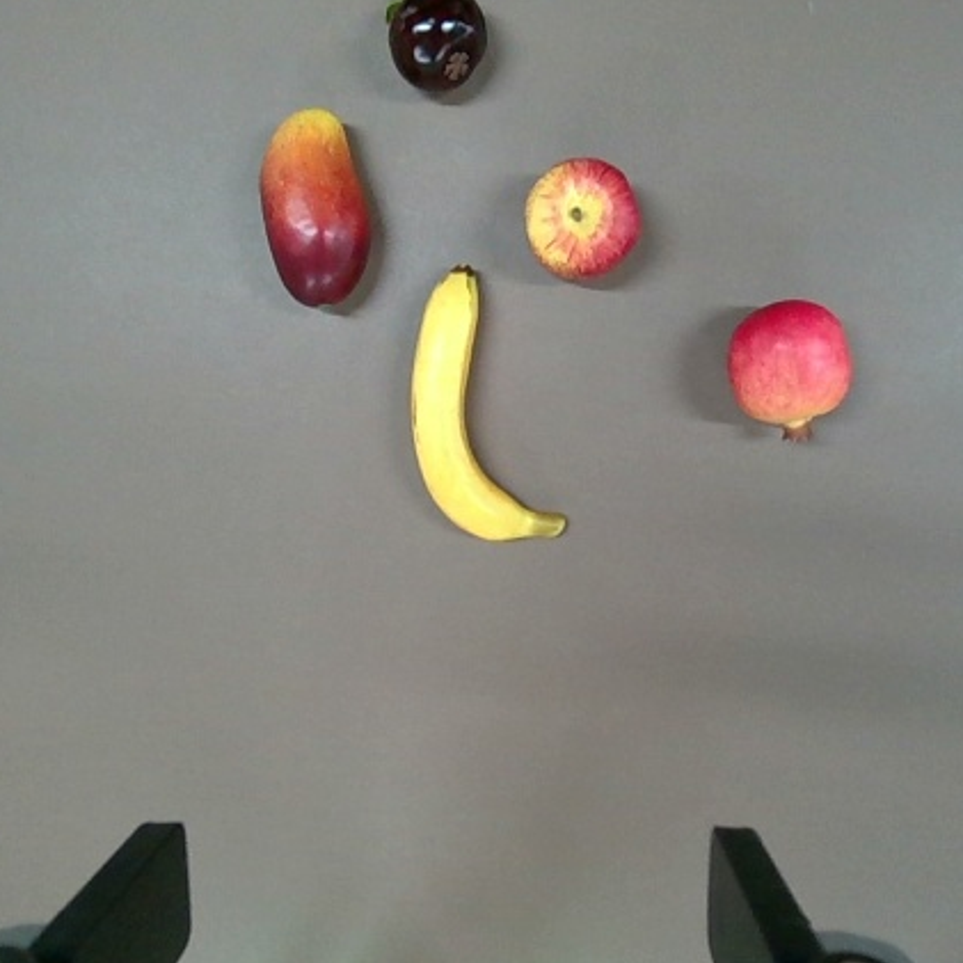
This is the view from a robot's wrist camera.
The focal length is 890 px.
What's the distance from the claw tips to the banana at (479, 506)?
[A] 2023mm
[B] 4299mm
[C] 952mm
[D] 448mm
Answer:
D
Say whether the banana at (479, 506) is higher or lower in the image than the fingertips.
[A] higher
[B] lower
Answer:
A
